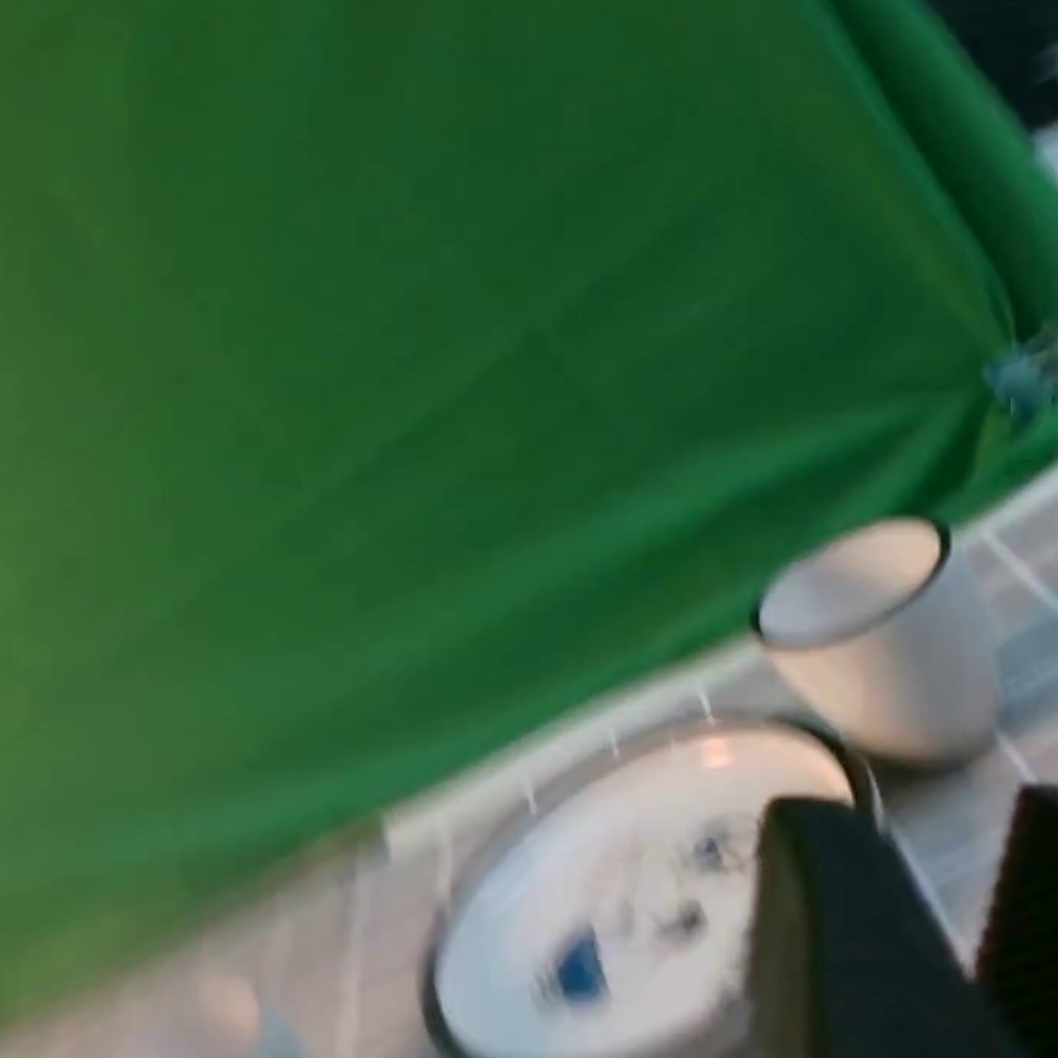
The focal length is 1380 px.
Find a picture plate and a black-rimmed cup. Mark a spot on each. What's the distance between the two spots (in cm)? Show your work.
Picture plate: pixel (621, 892), depth ≈ 54.3 cm
Black-rimmed cup: pixel (882, 644), depth ≈ 47.7 cm
Gap across the image ≈ 13.0 cm
Depth gap = 54.3 - 47.7 = 6.6 cm
Distance = √(gap across the image² + depth gap²) = √(13.0² + 6.6²) = 14.6 cm
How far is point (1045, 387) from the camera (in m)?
0.640
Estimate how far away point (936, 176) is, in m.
0.615
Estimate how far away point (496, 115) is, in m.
0.608
